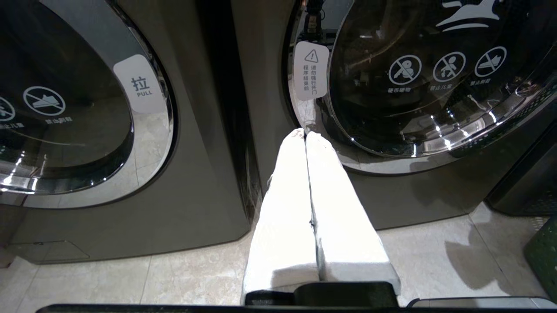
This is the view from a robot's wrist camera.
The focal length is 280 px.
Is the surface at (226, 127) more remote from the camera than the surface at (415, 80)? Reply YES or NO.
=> YES.
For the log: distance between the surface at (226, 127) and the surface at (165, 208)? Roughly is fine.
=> 11 inches.
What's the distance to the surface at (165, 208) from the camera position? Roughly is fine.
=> 28 inches.
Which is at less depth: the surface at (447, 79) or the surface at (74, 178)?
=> The surface at (447, 79).
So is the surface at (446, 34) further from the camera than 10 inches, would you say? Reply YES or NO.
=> YES.
